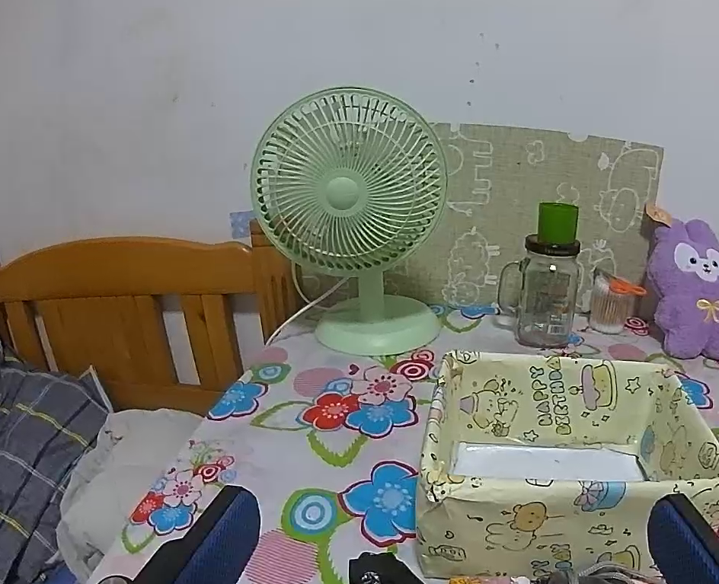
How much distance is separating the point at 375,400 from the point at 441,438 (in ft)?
0.67

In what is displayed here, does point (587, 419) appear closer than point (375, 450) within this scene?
Yes

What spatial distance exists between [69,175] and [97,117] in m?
0.14

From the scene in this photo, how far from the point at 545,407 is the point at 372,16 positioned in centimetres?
59.1

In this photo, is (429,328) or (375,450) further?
(429,328)

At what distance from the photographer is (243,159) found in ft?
2.40

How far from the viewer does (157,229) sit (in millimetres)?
807

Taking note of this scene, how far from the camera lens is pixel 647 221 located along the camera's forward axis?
2.023 feet

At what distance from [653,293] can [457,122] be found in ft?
1.30

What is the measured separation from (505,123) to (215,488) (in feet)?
1.94

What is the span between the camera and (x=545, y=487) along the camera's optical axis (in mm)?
216

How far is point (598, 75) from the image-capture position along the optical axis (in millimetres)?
569

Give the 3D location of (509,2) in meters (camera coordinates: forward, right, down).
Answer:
(0.565, 0.191, -0.431)

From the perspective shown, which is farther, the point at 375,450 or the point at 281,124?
the point at 281,124

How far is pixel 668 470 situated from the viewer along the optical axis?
10.73 inches

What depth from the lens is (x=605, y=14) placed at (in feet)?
1.75

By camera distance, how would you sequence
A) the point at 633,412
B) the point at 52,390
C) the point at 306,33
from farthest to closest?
the point at 52,390 → the point at 306,33 → the point at 633,412

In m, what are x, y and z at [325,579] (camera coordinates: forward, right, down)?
(0.275, -0.031, 0.191)

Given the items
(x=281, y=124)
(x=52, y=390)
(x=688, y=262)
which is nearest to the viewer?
(x=281, y=124)

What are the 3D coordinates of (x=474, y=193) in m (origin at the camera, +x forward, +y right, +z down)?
(0.673, 0.165, -0.150)

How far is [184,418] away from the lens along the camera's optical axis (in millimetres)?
606

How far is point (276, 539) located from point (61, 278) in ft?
2.73

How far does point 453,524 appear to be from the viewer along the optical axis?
0.761 feet
